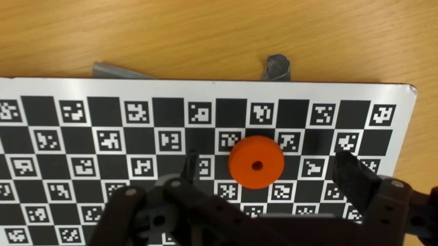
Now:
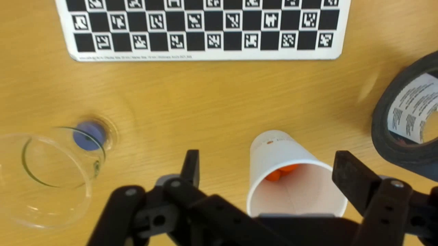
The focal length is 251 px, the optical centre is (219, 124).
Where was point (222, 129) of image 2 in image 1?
out of view
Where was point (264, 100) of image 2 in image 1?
out of view
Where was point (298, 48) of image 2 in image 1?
out of view
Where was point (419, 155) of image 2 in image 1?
out of view
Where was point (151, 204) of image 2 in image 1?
on the gripper
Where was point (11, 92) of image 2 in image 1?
out of view
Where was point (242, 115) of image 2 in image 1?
out of view
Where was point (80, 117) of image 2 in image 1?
out of view
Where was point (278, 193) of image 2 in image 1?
out of view
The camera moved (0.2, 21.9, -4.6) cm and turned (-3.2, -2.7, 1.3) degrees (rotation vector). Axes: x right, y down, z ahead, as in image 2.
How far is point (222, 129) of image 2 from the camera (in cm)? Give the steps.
Same point in image 1: out of view, so can't triangulate
Estimated depth ~ 31.5 cm
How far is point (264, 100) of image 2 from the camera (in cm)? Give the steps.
Same point in image 1: out of view, so can't triangulate
Estimated depth ~ 30.1 cm
